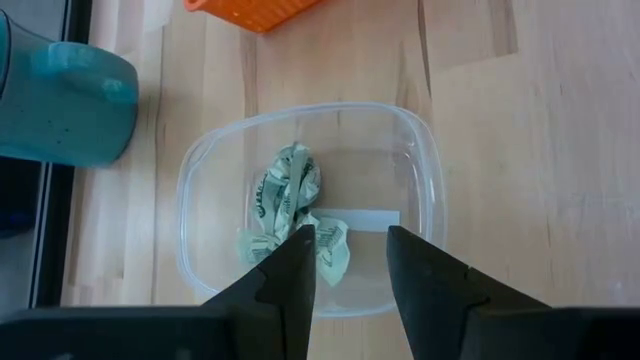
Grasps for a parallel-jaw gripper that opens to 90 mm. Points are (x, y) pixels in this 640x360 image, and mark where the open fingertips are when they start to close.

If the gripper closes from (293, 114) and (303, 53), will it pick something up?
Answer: No

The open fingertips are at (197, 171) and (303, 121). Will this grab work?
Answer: Yes

